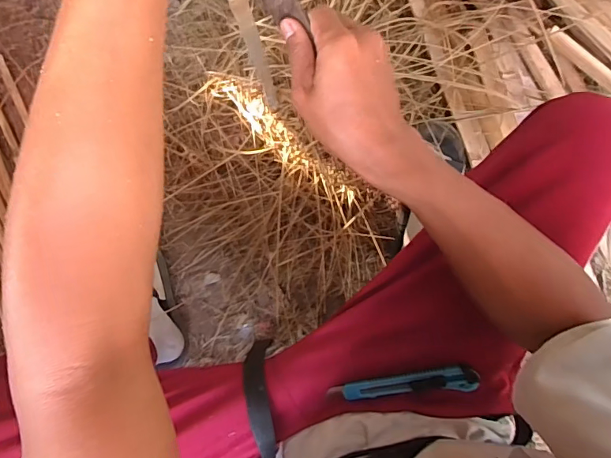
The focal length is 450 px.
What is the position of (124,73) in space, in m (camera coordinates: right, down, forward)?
(-0.083, -0.072, 0.210)

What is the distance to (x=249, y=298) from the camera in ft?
2.85

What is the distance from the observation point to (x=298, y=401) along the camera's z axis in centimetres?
48.6

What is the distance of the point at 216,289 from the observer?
883 millimetres

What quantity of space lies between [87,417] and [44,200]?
0.11 meters

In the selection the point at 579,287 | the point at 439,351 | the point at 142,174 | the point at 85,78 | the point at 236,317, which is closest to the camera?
the point at 85,78

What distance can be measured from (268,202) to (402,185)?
0.50 metres

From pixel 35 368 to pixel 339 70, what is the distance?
0.26 m

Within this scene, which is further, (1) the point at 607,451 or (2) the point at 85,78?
(1) the point at 607,451

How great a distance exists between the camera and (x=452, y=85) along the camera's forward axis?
31.04 inches

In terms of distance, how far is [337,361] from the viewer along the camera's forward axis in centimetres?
48.8

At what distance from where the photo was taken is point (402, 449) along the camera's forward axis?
47.2 centimetres

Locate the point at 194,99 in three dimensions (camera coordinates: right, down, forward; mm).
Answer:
(-204, -237, 836)

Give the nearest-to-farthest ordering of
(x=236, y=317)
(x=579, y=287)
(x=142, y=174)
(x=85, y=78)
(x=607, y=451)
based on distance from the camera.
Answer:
(x=85, y=78)
(x=142, y=174)
(x=607, y=451)
(x=579, y=287)
(x=236, y=317)

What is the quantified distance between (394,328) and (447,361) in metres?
0.07

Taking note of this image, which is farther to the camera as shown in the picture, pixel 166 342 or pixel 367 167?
pixel 166 342

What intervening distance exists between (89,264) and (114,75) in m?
0.09

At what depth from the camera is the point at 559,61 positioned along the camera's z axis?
803 mm

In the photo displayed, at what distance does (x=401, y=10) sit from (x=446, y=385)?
0.63m

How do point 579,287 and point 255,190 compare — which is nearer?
point 579,287

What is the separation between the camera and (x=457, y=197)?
0.34 meters

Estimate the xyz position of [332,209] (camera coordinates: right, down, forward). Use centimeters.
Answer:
(4.9, -3.5, 81.3)

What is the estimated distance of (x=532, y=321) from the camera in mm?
366
